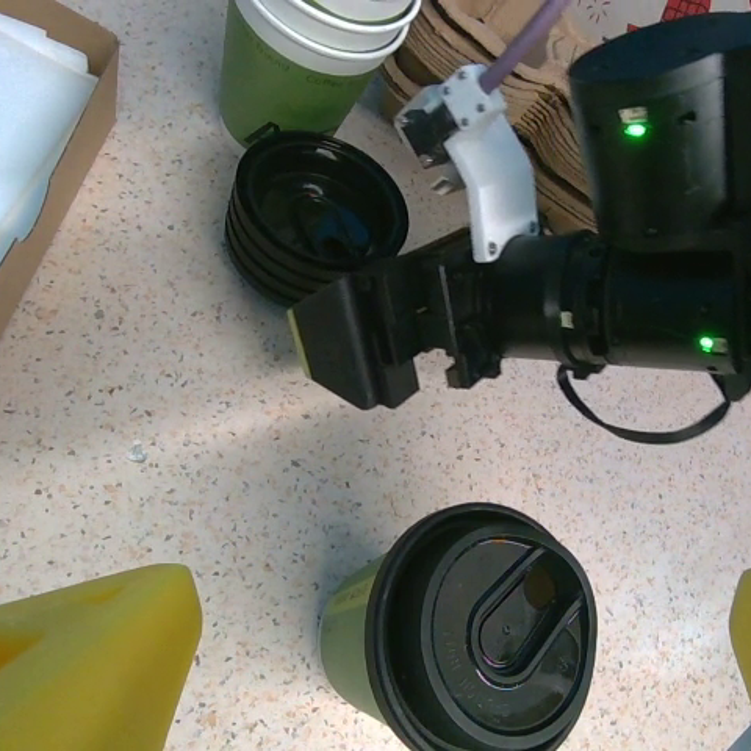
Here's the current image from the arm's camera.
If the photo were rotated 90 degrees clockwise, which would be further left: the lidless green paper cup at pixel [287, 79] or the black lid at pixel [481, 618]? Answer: the black lid
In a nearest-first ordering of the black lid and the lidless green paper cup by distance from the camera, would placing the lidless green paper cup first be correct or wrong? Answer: wrong
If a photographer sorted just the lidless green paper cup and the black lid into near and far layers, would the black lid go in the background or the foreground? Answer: the foreground
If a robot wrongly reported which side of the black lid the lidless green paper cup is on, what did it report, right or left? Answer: right
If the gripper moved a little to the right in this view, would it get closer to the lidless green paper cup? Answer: no
